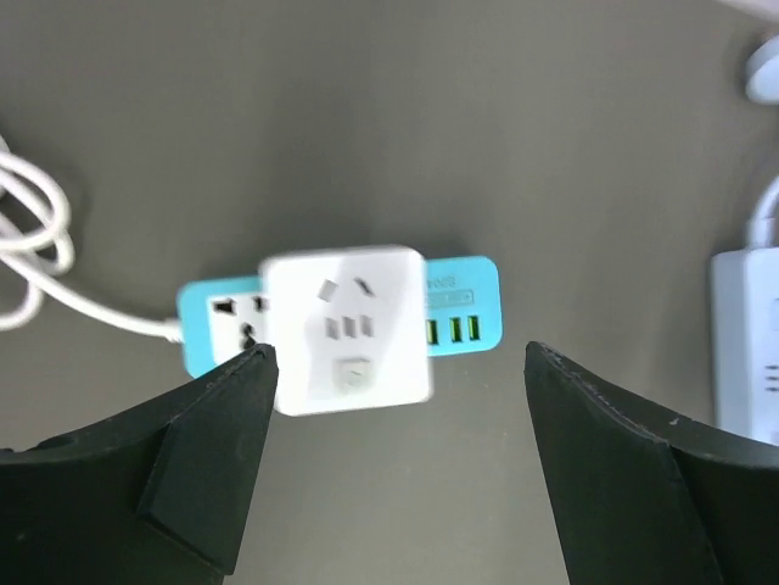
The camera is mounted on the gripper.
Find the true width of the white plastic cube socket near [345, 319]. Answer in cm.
5.8 centimetres
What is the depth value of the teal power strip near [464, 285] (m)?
0.241 metres
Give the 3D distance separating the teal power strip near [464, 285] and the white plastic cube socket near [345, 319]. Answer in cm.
8.5 centimetres
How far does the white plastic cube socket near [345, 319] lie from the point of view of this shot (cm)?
17.5 centimetres
